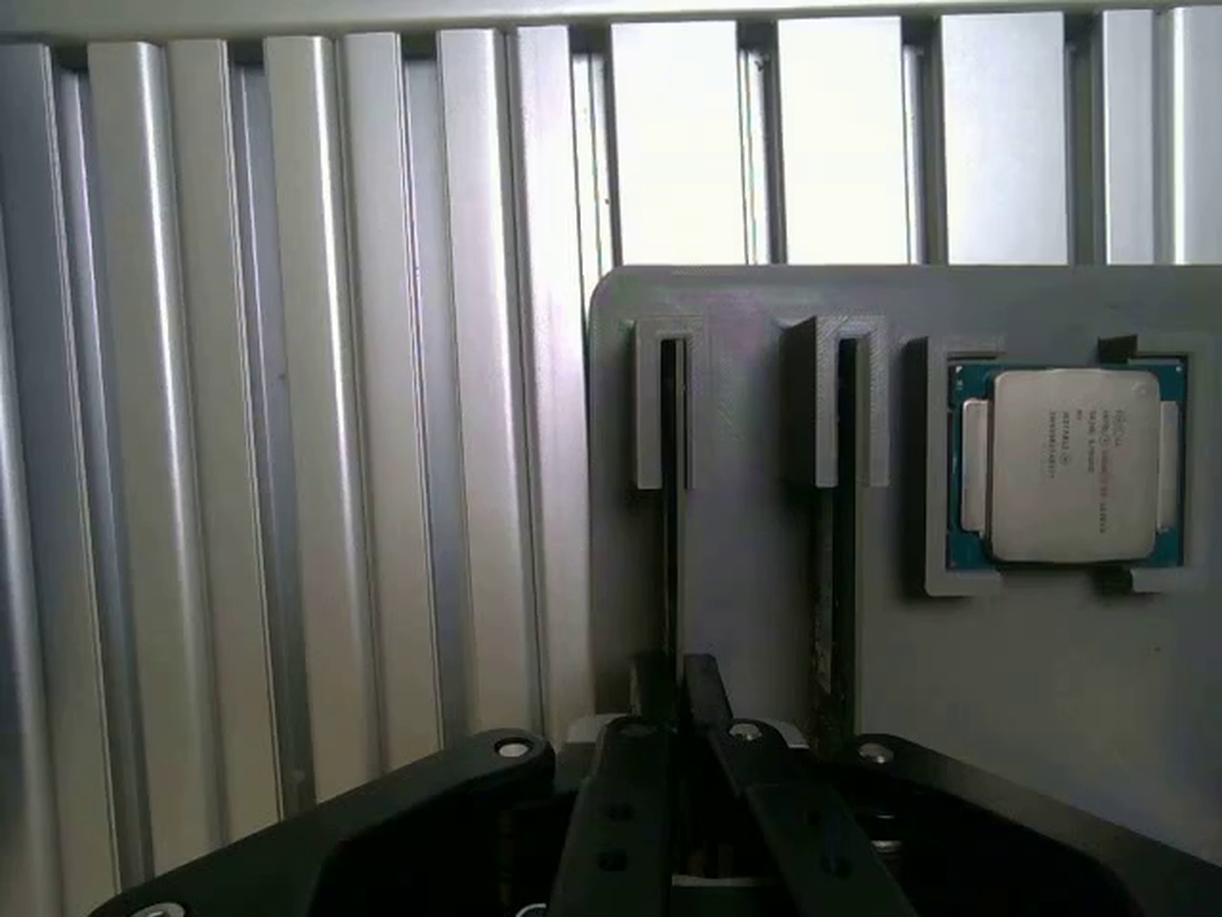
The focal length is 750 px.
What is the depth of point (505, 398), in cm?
17.9
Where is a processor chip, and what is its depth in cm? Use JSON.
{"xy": [1075, 430], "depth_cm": 15.9}
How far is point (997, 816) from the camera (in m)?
0.085
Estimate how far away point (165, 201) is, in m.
0.176
